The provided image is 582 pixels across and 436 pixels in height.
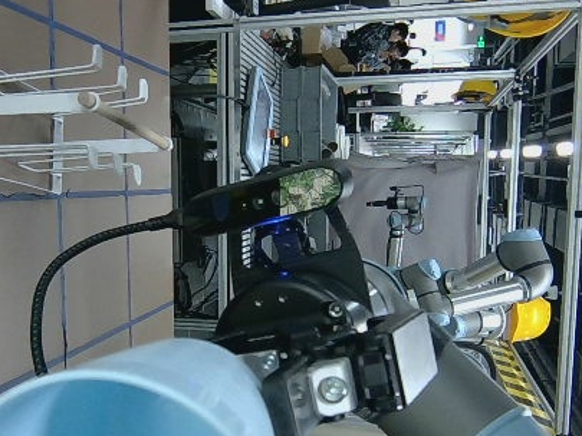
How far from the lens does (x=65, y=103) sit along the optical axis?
68.4 centimetres

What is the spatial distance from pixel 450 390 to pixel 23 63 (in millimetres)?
701

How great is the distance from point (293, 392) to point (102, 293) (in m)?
0.921

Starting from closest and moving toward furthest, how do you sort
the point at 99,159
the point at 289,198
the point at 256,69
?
the point at 289,198
the point at 99,159
the point at 256,69

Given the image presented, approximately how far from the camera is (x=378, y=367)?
0.741 feet

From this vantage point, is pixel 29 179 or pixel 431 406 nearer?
pixel 431 406

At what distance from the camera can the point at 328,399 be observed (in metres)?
0.217

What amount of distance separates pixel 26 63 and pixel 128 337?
1.730 ft

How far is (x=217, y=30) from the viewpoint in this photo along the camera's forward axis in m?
1.880

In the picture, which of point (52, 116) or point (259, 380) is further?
point (52, 116)

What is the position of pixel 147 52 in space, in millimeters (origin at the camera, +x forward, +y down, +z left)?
(1260, -312, 271)

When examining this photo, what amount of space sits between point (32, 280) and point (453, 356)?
63.2 centimetres

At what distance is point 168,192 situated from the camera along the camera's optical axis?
137.5 cm

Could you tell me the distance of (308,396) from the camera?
0.217 meters

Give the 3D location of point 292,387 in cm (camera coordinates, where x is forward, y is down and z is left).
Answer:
(21.4, 5.6, -0.1)

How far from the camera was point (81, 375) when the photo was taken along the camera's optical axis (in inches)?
6.10

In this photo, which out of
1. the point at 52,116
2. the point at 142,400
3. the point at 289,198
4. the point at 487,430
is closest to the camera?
the point at 142,400

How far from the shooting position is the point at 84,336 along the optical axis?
1009mm

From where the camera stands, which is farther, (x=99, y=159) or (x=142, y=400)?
(x=99, y=159)

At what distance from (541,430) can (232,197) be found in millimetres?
248

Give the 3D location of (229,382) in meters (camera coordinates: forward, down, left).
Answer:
(0.177, 0.045, 0.017)

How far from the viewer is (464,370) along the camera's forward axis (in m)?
0.417

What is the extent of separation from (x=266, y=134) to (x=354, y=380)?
6.259ft
